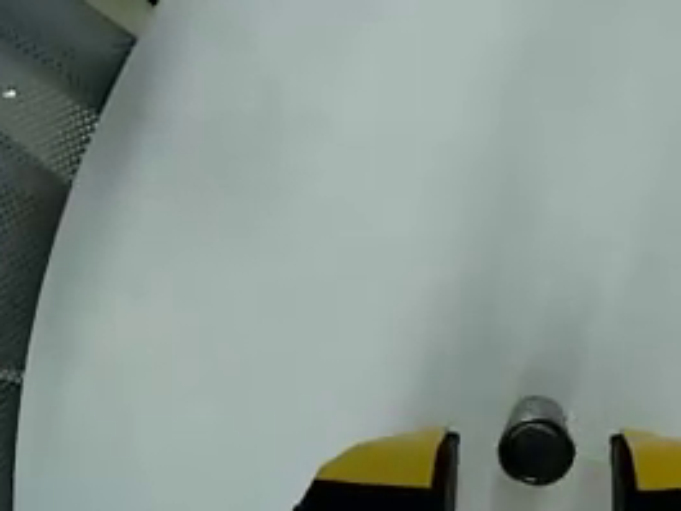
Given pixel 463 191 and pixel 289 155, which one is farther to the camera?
pixel 289 155

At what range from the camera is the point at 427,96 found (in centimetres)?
18.4

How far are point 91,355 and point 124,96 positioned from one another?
0.380 ft

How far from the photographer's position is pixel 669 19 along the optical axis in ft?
0.522

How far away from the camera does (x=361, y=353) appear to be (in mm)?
173

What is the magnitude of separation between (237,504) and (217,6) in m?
0.206

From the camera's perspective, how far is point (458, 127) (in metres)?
0.178

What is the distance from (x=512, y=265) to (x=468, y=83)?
0.067m

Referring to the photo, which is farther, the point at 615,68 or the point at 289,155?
the point at 289,155

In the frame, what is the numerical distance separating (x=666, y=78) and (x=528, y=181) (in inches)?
2.50

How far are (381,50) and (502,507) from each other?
0.540ft

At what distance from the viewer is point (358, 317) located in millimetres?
176

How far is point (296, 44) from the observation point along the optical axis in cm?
21.0

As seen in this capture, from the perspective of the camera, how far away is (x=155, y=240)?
213 mm

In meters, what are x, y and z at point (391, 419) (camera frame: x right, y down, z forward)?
(0.014, 0.051, 0.166)

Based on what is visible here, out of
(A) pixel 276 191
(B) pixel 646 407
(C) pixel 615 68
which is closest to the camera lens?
(B) pixel 646 407

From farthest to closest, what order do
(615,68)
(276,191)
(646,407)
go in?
(276,191) → (615,68) → (646,407)

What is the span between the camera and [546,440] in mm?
96

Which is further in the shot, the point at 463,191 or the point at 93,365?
the point at 93,365

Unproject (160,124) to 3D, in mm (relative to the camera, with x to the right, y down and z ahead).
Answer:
(-82, -53, 226)

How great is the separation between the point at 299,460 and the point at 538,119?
14.0 cm

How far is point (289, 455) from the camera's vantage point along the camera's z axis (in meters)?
0.175

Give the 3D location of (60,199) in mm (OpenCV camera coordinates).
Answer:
(-146, -23, 250)
